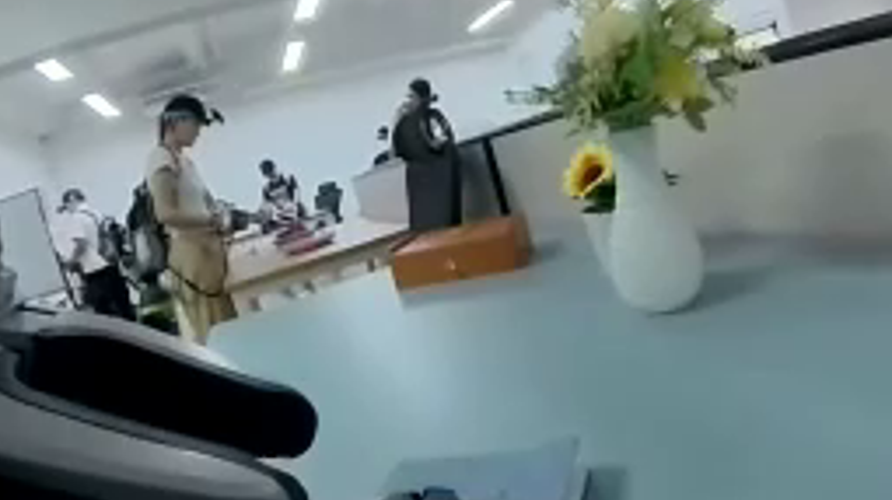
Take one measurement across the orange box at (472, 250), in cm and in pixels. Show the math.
Real span ≈ 24.7 cm
Edges: (394, 266), (528, 239)
Span in the image = √((528 - 394)² + (266 - 239)²) = 137 px
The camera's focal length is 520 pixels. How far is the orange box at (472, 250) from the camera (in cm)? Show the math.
Depth = focal length · real span / span in the image = 520 · 24.7 / 137 = 93.8 cm
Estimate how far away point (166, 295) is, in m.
2.206
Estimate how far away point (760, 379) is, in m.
0.362
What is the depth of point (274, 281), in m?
1.857
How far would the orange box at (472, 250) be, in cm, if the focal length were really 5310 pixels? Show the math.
Depth = focal length · real span / span in the image = 5310 · 24.7 / 137 = 957.4 cm
